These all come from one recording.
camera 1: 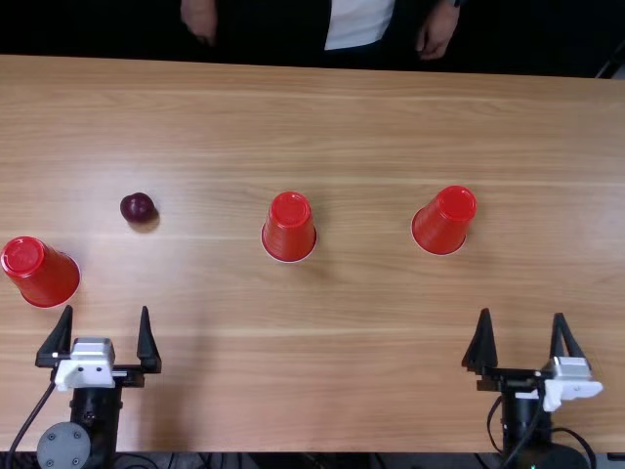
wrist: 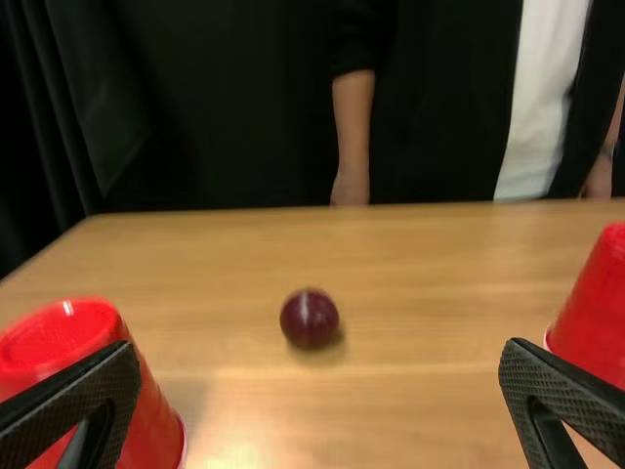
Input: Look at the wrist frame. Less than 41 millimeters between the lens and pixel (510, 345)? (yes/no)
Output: No
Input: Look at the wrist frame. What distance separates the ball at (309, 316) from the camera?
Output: Approximately 323 millimeters
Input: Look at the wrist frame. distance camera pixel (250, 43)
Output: Approximately 609 millimeters
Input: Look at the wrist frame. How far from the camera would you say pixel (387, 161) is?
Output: Approximately 661 millimeters
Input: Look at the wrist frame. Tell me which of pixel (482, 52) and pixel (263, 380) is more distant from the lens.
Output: Pixel (482, 52)
